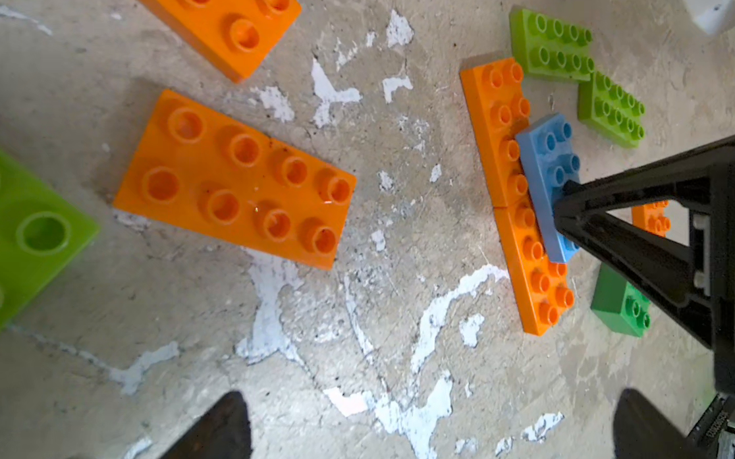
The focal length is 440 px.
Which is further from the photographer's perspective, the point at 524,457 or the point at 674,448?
the point at 524,457

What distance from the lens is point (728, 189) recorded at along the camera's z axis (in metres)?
0.124

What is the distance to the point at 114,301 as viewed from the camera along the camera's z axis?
131mm

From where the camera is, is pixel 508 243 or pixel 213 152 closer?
pixel 213 152

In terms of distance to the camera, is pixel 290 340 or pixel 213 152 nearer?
pixel 213 152

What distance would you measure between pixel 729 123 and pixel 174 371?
55.4cm

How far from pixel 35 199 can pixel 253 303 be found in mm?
62

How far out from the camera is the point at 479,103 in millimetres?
192

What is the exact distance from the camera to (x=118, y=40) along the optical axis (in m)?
0.127

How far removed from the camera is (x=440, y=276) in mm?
193

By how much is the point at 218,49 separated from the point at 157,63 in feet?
0.056

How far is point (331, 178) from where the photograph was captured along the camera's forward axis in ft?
0.480

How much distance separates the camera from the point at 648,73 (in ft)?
1.016

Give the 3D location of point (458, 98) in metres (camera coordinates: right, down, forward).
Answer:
(0.042, -0.057, 0.196)

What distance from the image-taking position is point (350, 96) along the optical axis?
166 mm

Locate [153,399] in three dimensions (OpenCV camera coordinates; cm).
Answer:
(-5.6, 4.1, 13.7)

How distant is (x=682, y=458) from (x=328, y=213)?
11.1 cm

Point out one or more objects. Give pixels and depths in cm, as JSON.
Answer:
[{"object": "orange brick", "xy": [234, 177], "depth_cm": 13.6}]
